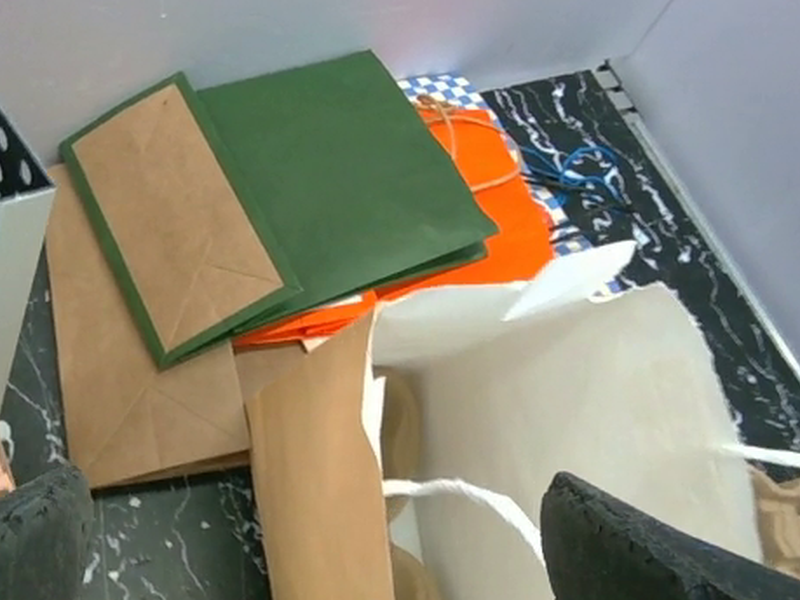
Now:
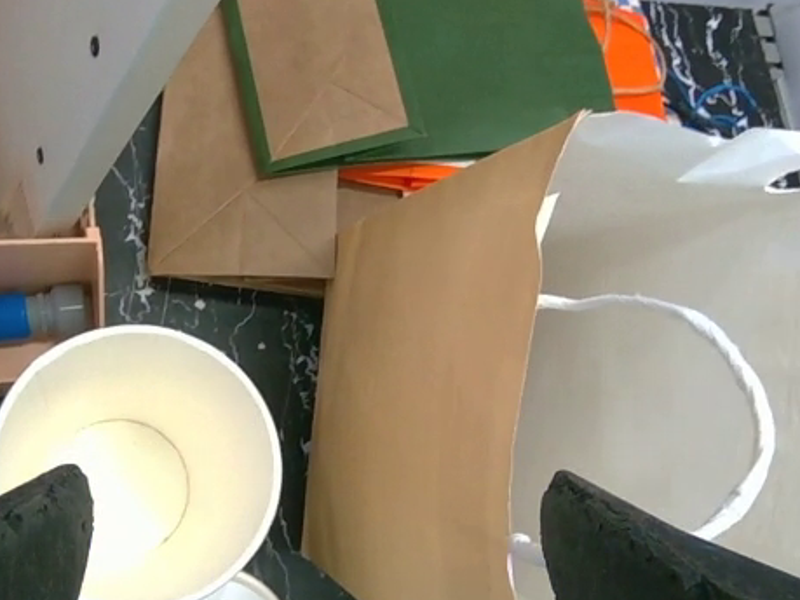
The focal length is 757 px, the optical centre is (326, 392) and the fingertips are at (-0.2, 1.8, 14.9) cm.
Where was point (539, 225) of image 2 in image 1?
[366, 413]
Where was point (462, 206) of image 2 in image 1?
[319, 382]
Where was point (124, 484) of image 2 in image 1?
out of view
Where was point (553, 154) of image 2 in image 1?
[365, 343]
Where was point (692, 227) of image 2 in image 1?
[545, 339]
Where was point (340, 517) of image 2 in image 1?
out of view
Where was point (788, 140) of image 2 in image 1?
[587, 262]
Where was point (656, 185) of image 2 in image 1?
[487, 326]
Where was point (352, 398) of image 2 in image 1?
[290, 559]
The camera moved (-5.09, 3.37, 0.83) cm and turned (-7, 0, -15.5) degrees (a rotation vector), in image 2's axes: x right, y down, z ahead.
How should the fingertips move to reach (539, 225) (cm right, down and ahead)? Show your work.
Match in image 1: (366, 413)
Lens distortion: small
Without the rotation = (366, 413) rotated by (7, 0, 15.5) degrees = (372, 331)
Disparity in x = 372 - 539 = -167 px
Pixels from centre = 372 - 326 = 46 px
Depth = (focal length * move right - pixels from centre * move ahead) / disparity = (757 * (-5.09) - 46 * 0.83) / (-167) = (-3853.13 - 38.18) / (-167) = -3891.31 / (-167) = 23.3 cm
Right of the camera = (x - centre x) * depth / focal length = (539 - 326) * 23.3 / 757 = 6.6 cm
Down from the camera = (y - centre y) * depth / focal length = (225 - 392) * 23.3 / 757 = -5.1 cm
Offset = (right, down, depth) - fingertips = (6.6, -5.1, 23.3) - (-0.2, 1.8, 14.9) = (6.8, -6.9, 8.4) cm
Would closing now pinch that exact spot? no
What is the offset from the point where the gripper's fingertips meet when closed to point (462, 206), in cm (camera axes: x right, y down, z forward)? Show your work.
Match in image 1: (319, 382)
Lens distortion: small
Without the rotation = (319, 382) rotated by (7, 0, 15.5) degrees = (334, 288)
Disparity in x = 334 - 462 = -128 px
Pixels from centre = 334 - 326 = 8 px
Depth = (focal length * move right - pixels from centre * move ahead) / disparity = (757 * (-5.09) - 8 * 0.83) / (-128) = (-3853.13 - 6.64) / (-128) = -3859.77 / (-128) = 30.2 cm
Right of the camera = (x - centre x) * depth / focal length = (462 - 326) * 30.2 / 757 = 5.4 cm
Down from the camera = (y - centre y) * depth / focal length = (206 - 392) * 30.2 / 757 = -7.4 cm
Offset = (right, down, depth) - fingertips = (5.4, -7.4, 30.2) - (-0.2, 1.8, 14.9) = (5.6, -9.2, 15.3) cm
Would closing now pinch that exact spot? no
